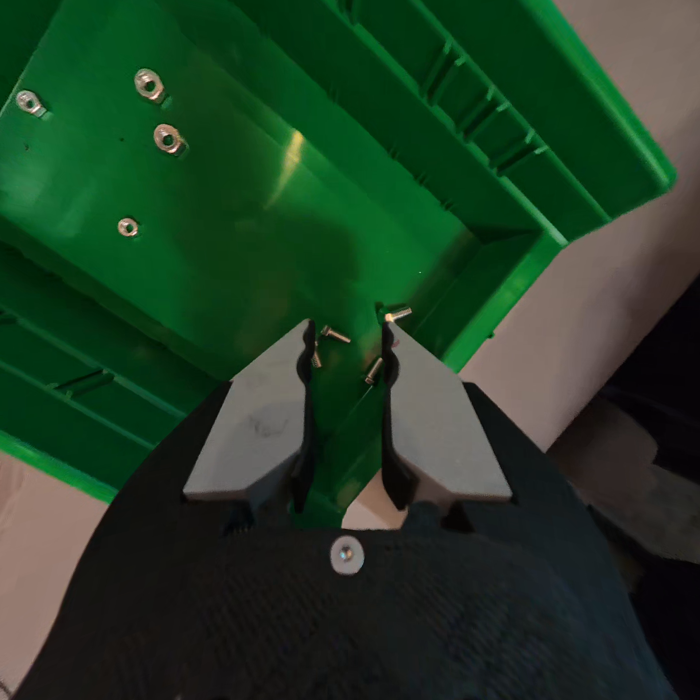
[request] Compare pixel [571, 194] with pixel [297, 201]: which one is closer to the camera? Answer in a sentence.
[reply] Pixel [571, 194] is nearer the lens.
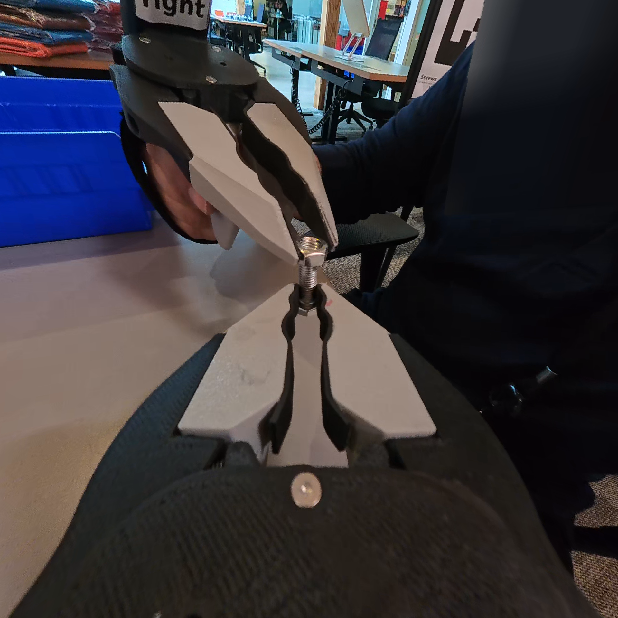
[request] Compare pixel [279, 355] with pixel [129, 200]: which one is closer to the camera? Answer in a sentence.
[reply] Pixel [279, 355] is nearer the lens.
